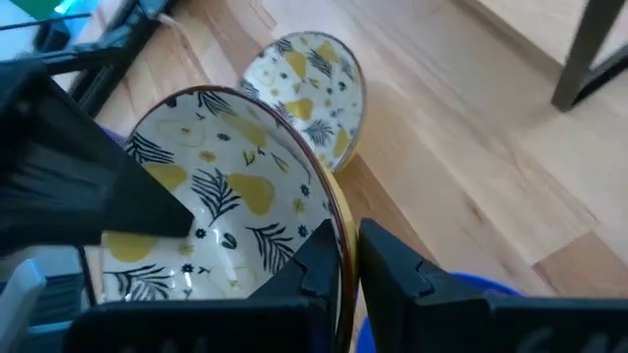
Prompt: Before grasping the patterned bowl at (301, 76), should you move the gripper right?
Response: No.

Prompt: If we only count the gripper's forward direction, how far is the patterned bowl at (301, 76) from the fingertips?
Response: 0.181m.

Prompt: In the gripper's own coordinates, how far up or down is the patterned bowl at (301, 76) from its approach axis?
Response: 0.041m up.

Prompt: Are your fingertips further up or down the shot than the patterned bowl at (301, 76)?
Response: Down.

